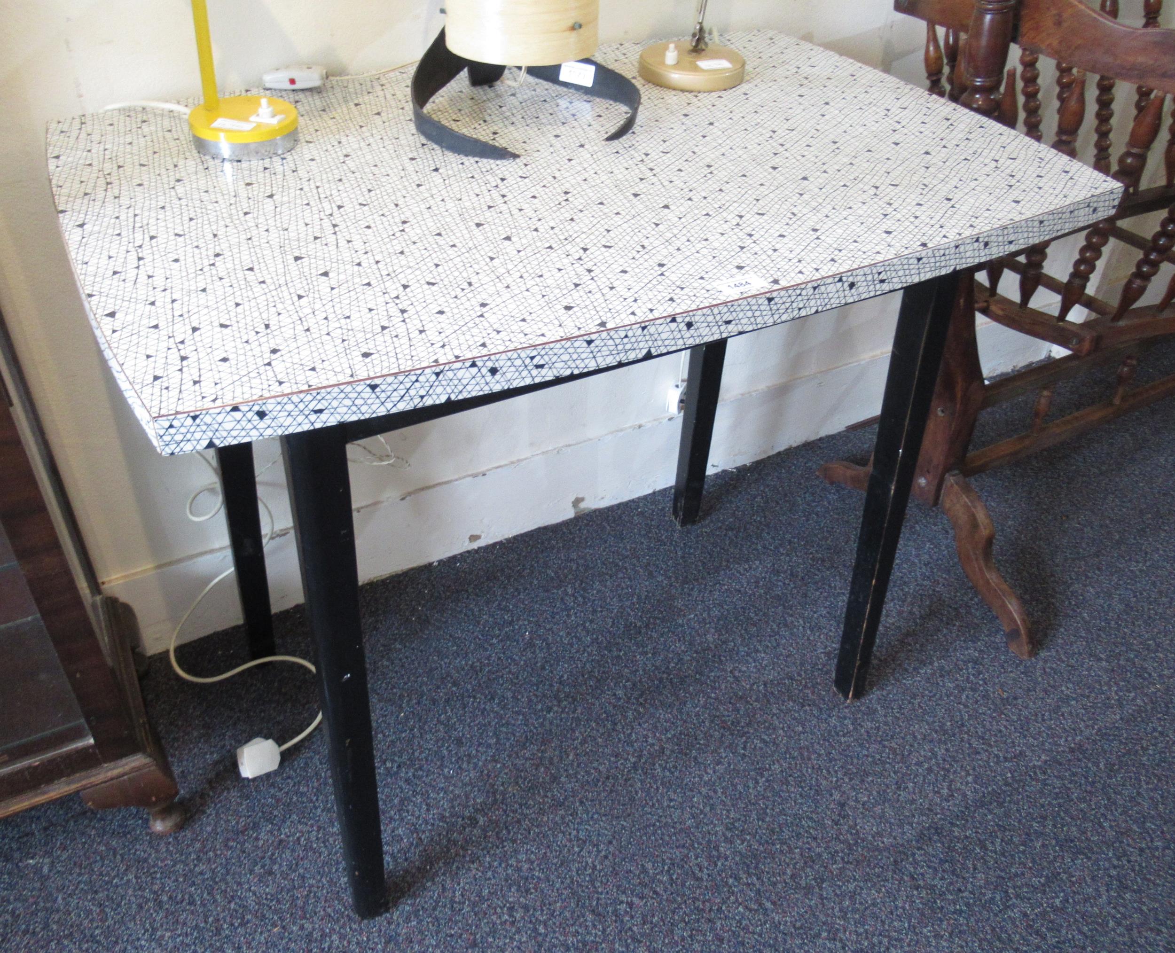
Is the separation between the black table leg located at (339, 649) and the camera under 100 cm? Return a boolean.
False
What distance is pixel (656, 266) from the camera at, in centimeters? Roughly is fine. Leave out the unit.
180
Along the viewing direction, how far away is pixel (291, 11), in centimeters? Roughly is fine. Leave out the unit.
215
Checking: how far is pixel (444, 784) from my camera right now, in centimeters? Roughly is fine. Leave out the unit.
238
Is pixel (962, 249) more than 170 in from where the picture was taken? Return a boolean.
False
